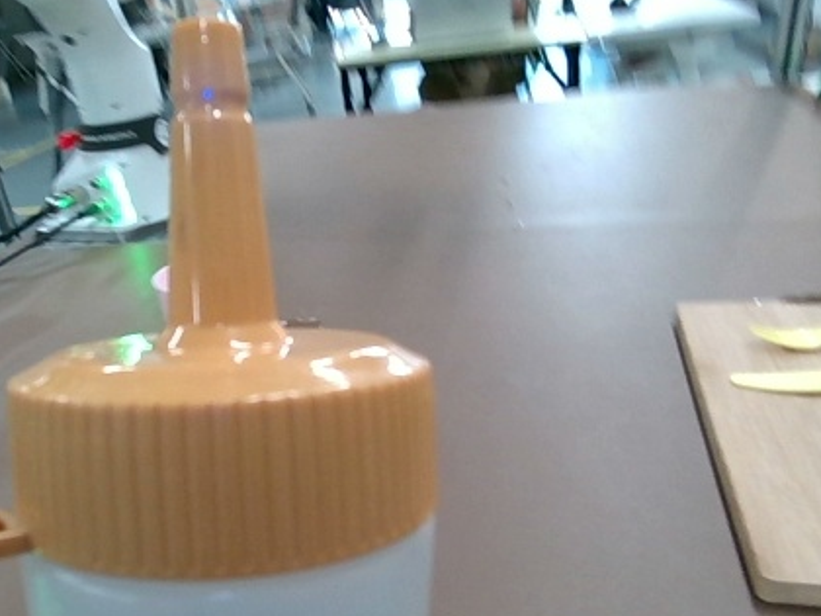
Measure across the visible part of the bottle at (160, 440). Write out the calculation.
Actual size ≈ 4.8 cm
Opposite edges: (12, 440), (432, 440)
Size in the image = 432 - 12 = 420 px
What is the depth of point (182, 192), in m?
0.095
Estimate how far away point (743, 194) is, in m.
0.900
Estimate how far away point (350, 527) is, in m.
0.083
